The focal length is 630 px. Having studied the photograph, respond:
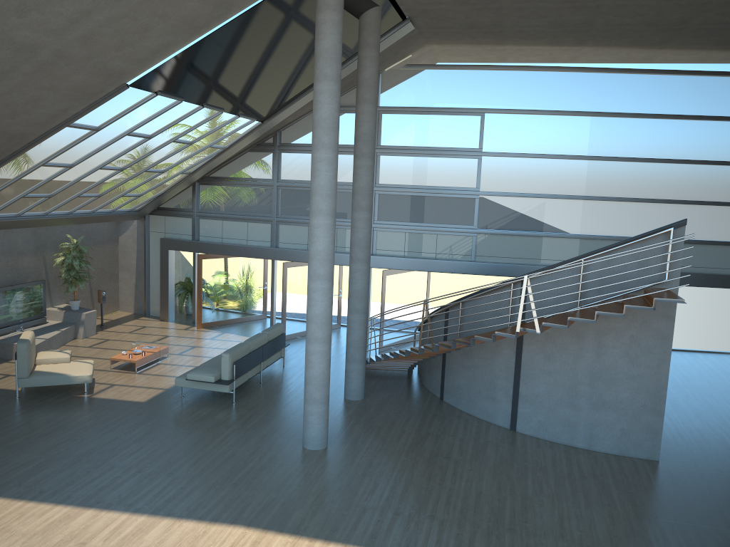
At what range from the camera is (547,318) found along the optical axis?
9.82 metres

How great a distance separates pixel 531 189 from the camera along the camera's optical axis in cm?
1447

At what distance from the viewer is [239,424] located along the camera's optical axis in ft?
33.5

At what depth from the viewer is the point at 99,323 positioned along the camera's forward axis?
54.8 feet

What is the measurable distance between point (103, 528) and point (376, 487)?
10.8ft

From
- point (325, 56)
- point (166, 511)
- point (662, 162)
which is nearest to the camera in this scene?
point (166, 511)

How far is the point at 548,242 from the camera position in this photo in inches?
574

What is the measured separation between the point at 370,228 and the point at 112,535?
6362 mm

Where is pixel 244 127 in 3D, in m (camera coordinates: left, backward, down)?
(2.66, -13.99, -3.23)

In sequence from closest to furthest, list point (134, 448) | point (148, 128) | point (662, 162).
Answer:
1. point (134, 448)
2. point (148, 128)
3. point (662, 162)

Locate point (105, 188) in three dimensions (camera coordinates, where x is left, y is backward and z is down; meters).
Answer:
(5.62, -13.70, -1.85)

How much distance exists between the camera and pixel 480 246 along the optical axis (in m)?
14.8

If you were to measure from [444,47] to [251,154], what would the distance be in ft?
17.7

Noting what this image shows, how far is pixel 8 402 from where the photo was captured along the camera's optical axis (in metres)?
10.7

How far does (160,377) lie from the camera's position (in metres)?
12.4

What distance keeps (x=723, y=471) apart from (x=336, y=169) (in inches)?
282

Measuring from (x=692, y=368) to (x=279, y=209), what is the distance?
34.7 ft

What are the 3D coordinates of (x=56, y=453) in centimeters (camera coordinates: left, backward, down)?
(433, -888, 253)

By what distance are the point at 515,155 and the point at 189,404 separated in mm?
8824

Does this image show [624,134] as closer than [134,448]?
No

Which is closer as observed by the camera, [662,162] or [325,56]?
[325,56]

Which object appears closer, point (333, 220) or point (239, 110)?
point (333, 220)

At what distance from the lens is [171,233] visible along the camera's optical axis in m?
17.2
